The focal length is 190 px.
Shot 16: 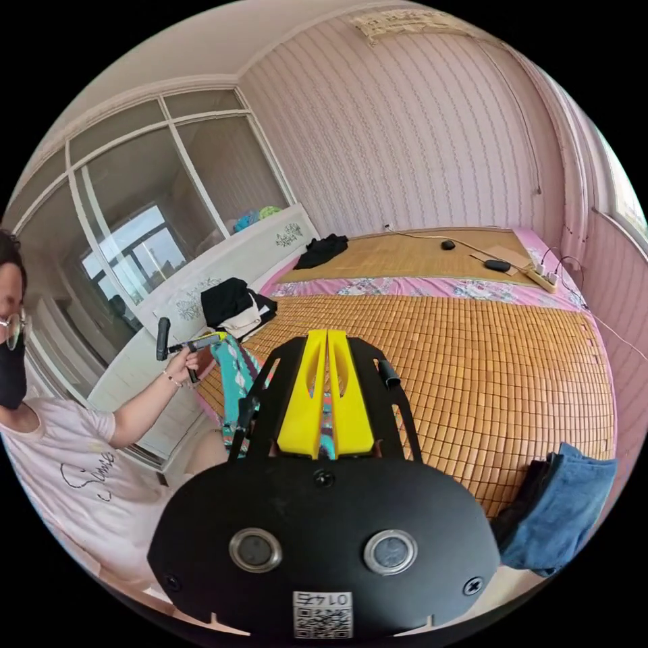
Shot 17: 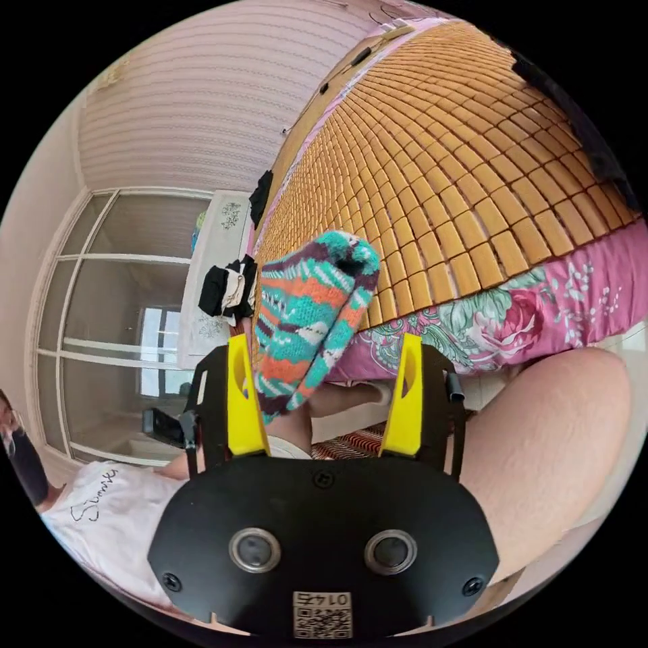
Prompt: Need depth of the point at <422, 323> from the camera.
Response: 19.4 cm

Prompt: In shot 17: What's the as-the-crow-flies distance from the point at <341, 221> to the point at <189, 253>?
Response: 205.8 cm

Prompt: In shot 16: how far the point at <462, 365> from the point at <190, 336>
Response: 170.4 cm

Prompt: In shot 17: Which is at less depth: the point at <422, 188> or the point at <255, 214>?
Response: The point at <422, 188>

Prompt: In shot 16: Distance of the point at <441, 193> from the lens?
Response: 119.3 cm

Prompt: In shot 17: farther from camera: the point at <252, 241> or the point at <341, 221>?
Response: The point at <252, 241>

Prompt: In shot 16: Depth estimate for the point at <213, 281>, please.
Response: 142.5 cm

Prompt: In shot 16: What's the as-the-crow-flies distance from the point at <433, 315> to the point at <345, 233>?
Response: 161.9 cm

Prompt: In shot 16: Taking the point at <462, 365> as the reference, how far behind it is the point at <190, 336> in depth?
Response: 78.4 cm

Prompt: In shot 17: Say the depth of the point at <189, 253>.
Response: 163.3 cm

